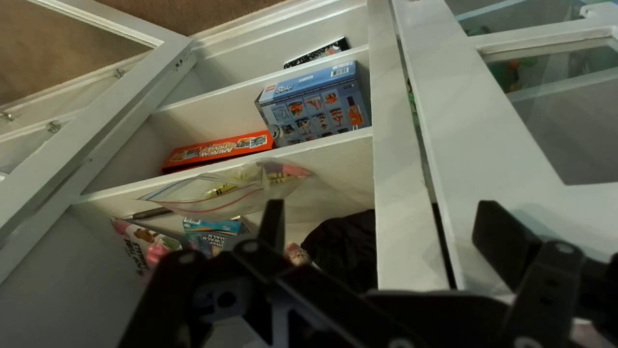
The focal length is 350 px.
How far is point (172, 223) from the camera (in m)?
0.56
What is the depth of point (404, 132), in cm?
36.4
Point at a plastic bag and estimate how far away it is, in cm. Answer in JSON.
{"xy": [231, 190], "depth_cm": 39.7}
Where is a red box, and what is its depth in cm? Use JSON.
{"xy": [217, 149], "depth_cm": 78.5}
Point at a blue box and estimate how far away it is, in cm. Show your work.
Position in the image: (313, 107)
Edge pixels: (264, 119), (362, 92)
Apparent size = sqrt((362 - 264)^2 + (119 - 92)^2) = 102 px
True size ≈ 19.6 cm
Distance = focal length * true size / apparent size = 350 * 19.6 / 102 = 67.3 cm
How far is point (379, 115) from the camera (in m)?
0.41
